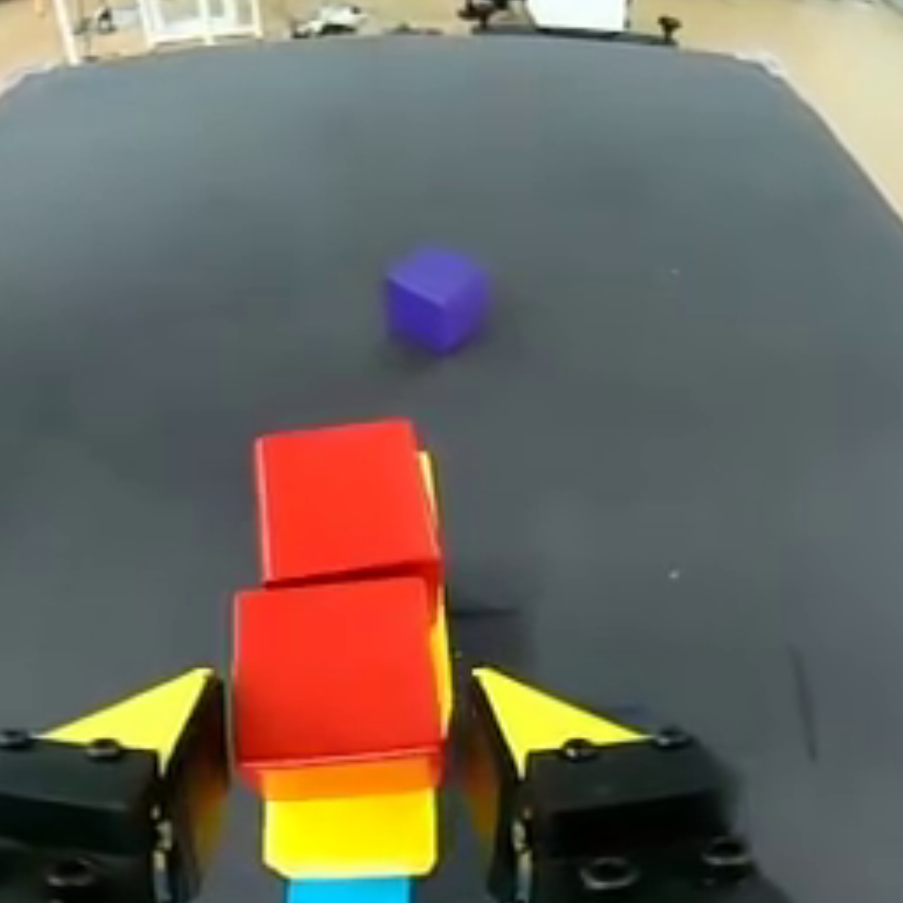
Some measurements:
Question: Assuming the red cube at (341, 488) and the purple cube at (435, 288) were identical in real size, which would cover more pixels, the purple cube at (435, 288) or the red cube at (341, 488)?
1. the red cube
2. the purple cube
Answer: 1.

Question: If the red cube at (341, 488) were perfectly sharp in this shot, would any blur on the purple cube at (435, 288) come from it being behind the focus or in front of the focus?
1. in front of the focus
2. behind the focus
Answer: 2.

